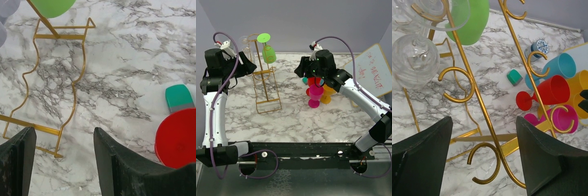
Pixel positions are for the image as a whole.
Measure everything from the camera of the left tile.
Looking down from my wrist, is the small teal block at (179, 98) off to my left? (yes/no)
No
